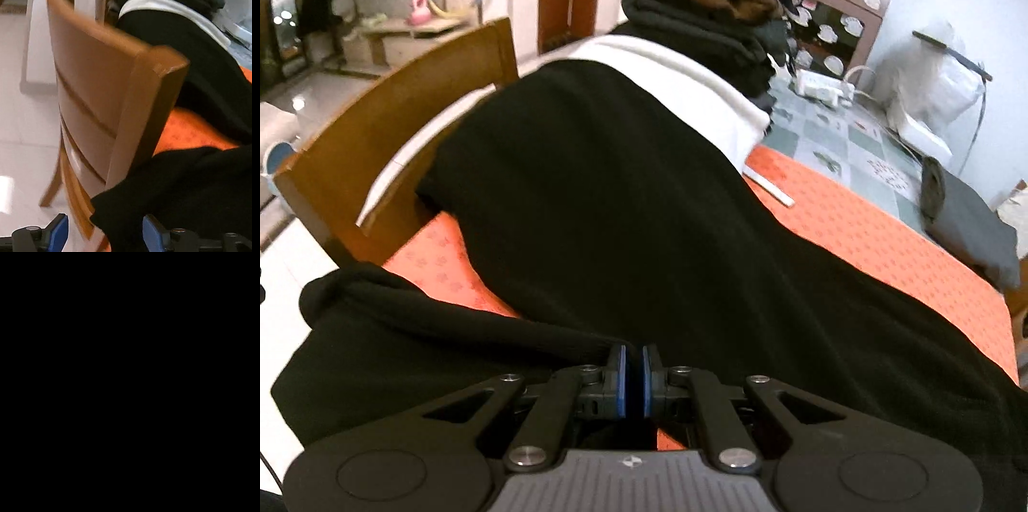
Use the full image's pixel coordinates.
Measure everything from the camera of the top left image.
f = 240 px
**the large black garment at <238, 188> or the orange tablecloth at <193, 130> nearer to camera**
The large black garment

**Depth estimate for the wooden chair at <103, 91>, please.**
229mm

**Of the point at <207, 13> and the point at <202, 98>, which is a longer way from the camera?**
The point at <207, 13>

